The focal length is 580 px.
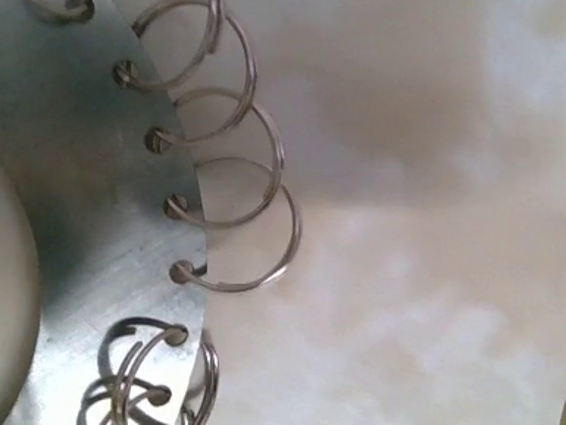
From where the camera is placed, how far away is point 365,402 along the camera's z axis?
0.13 meters

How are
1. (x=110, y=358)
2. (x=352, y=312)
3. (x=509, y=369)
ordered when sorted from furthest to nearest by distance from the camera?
(x=509, y=369), (x=352, y=312), (x=110, y=358)

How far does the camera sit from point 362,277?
0.12 metres

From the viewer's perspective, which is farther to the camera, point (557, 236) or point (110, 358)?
point (557, 236)

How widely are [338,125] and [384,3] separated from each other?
0.97 inches

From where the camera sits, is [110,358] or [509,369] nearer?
[110,358]

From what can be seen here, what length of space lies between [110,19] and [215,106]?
23mm

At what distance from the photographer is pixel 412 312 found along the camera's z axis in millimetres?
127

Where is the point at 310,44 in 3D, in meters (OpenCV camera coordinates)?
(0.005, -0.031, 0.105)

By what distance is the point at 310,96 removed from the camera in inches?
4.20

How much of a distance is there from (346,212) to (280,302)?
22mm

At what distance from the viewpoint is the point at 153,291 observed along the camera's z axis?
0.323ft

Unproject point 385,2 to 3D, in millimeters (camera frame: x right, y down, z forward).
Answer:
(20, -40, 108)

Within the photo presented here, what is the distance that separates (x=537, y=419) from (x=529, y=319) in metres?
0.03

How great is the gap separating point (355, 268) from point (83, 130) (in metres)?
0.06

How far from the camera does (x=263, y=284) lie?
11.1 cm

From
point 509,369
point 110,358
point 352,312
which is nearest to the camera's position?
point 110,358

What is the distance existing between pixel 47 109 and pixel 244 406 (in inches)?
2.66

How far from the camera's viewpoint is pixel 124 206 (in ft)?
0.31

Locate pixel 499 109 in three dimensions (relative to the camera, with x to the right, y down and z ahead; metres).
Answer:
(0.047, -0.022, 0.124)

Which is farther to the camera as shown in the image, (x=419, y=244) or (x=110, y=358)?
(x=419, y=244)

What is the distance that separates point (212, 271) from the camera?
0.350 feet

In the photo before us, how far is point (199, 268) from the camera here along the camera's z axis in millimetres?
100
